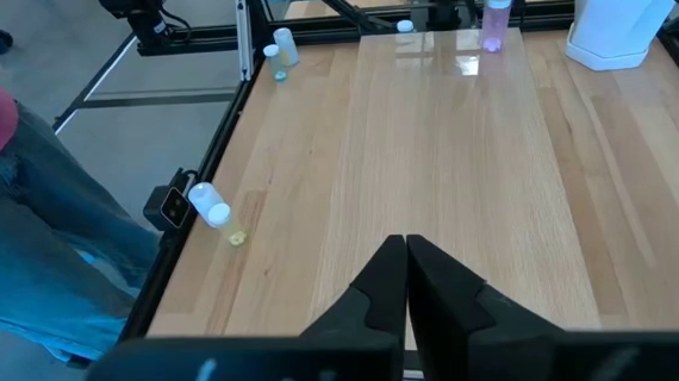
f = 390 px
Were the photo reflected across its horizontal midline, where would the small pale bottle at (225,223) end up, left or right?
left
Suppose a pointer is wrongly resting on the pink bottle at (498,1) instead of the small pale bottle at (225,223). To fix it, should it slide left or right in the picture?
left
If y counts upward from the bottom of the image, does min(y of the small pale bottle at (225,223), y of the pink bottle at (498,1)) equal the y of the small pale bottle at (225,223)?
yes
